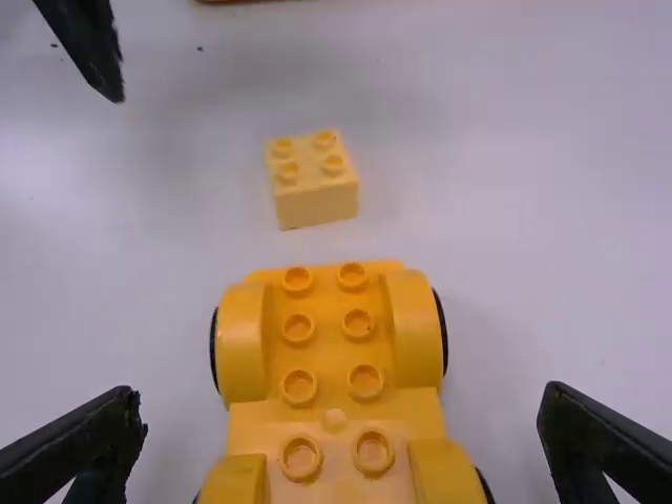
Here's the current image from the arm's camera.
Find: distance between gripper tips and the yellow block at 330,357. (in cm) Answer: Approximately 1.6 centimeters.
